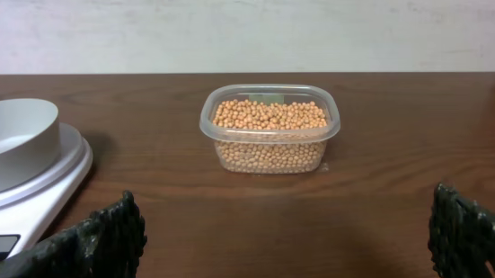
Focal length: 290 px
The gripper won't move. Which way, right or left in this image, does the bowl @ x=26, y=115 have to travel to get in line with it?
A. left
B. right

B

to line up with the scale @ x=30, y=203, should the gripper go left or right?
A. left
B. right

A

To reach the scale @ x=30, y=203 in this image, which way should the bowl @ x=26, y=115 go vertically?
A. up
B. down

B

